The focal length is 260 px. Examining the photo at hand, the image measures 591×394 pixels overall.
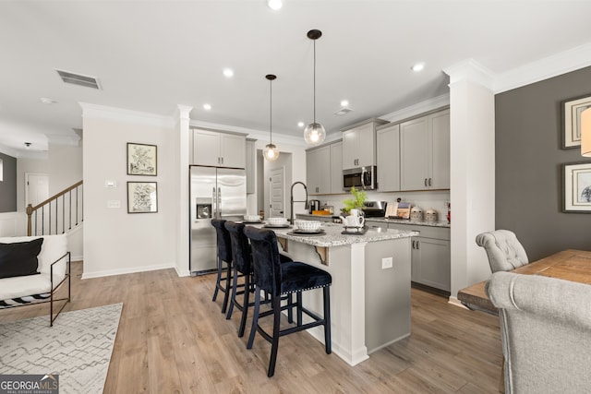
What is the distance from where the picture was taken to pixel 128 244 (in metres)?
4.56

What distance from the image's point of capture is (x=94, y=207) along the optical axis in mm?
4301

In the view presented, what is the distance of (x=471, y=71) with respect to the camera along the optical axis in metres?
3.01

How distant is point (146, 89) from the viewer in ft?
11.9

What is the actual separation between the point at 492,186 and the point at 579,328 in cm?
316

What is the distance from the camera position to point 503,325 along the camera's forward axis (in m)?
0.86

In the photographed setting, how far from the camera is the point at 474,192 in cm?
306

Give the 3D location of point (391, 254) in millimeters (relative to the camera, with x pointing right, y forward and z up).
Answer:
(817, 2252, -489)

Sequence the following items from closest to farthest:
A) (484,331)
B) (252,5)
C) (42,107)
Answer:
(252,5), (484,331), (42,107)

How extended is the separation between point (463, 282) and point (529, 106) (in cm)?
218

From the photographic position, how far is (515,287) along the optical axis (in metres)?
0.75

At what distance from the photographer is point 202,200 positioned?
4516mm

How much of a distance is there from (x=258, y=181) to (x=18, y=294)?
534 centimetres

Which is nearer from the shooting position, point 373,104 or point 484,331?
point 484,331

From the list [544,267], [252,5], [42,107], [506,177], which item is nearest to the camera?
[544,267]

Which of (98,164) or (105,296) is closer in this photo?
(105,296)

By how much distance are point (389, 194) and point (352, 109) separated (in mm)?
1633

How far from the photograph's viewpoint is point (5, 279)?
254 cm

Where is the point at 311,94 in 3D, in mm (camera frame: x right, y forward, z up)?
(235, 3840, 1493)

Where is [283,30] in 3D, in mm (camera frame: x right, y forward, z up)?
(-112, 2371, 1495)

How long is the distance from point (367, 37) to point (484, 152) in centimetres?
202

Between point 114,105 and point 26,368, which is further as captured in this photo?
point 114,105

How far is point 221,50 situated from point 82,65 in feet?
5.34
